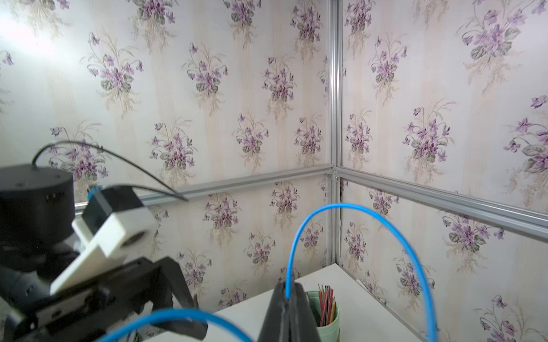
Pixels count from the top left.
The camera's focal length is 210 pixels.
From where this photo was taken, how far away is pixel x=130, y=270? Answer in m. 0.215 m
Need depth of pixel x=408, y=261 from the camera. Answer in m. 0.591 m
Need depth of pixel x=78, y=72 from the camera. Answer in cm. 51.6 cm
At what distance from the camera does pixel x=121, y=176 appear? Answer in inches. 22.9 in
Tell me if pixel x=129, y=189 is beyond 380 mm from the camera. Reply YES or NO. NO
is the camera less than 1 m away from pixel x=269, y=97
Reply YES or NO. YES
